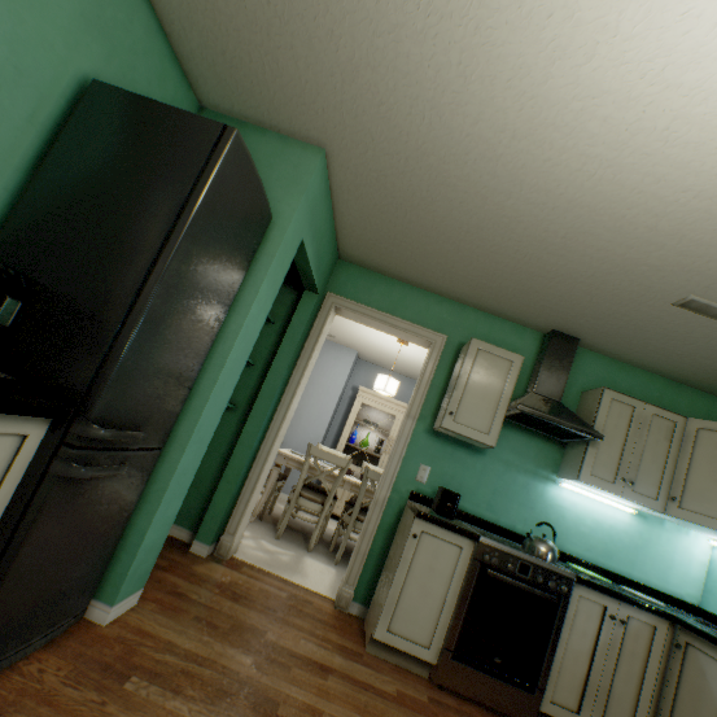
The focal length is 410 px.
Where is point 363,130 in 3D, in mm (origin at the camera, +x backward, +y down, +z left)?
(-2015, -1089, -24)

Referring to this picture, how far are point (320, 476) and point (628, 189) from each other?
3.34 meters

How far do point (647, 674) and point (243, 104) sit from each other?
3.87 m

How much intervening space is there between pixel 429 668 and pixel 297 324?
2.45 m

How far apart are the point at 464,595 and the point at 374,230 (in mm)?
2377

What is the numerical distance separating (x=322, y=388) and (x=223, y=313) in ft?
14.9

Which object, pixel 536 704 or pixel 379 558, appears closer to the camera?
pixel 536 704

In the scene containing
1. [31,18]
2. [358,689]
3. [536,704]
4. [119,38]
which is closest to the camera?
[31,18]

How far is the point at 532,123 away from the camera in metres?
1.63

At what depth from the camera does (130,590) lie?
1895 mm

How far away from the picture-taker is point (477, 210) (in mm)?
2246

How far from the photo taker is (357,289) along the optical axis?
11.4 feet

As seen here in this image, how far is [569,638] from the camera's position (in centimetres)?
240

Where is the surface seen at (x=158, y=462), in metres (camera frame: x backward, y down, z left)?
(-1.91, 0.48, 0.93)

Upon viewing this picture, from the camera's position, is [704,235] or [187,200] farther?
[704,235]

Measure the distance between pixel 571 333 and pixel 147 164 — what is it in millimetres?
2961

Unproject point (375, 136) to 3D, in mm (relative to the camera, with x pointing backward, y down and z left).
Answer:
(-2026, -1064, -81)

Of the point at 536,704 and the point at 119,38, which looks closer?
the point at 119,38

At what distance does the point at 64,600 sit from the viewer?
4.99ft

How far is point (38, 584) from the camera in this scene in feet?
4.42

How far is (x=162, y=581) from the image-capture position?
2.34 meters

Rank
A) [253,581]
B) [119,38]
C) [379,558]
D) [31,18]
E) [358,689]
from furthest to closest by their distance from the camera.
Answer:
1. [379,558]
2. [253,581]
3. [358,689]
4. [119,38]
5. [31,18]

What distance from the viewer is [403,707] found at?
2.03 metres
